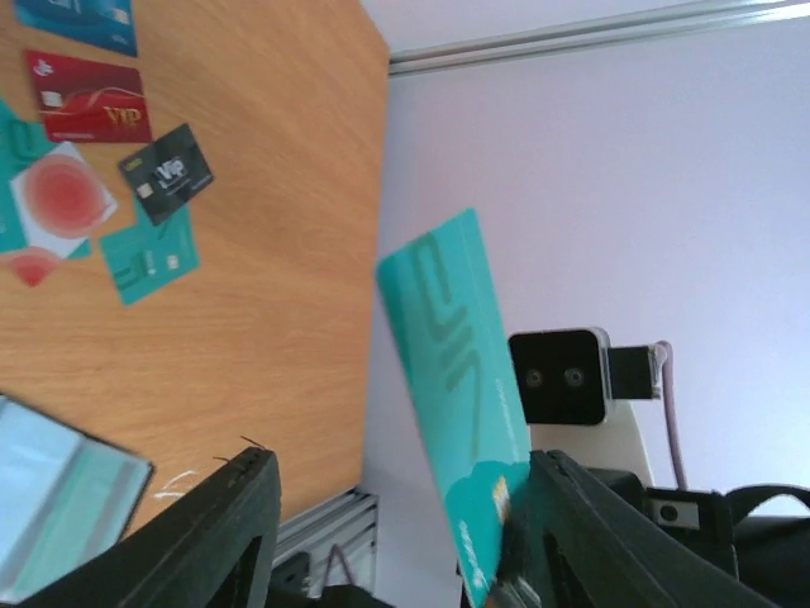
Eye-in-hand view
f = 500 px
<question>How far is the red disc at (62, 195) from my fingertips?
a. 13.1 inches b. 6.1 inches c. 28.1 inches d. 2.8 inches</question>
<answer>a.</answer>
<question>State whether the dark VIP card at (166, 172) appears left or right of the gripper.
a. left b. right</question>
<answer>a.</answer>
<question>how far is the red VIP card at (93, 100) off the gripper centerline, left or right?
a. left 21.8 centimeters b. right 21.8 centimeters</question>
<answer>a.</answer>
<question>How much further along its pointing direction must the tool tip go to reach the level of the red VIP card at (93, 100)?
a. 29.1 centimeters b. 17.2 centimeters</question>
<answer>a.</answer>
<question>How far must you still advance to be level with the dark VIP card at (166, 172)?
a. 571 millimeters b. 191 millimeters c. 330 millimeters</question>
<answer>c.</answer>
